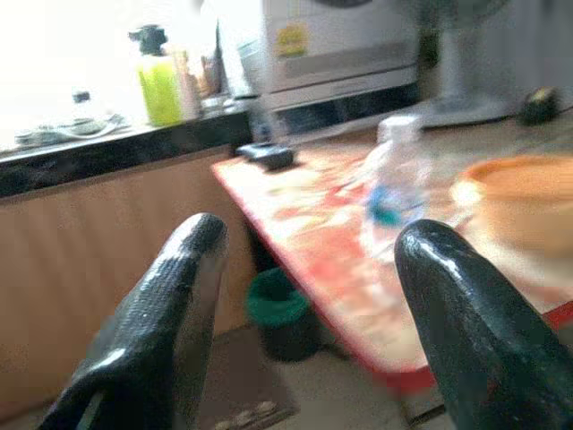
Let me know the depth of the surface at (399,384). (Unit: centimeters)

20.8 cm from the camera.

Need depth of the surface at (477,113) from the camera. (Unit: centimeters)

The depth is 84.7 cm.

what depth is the surface at (181,256) at
(Unit: centimeters)

Close to 7.6 cm.

Tell me how far into the scene the surface at (389,139) sits, measured from the camera. (Unit: centimeters)

The surface at (389,139) sits about 29.0 cm away.

Quick sanity check: the surface at (325,297) more than 50 cm out from the camera? Reply YES or NO.

NO

Compute the depth of the surface at (178,246) in camera coordinates. (Unit: centimeters)

Estimated at 8.1 cm.

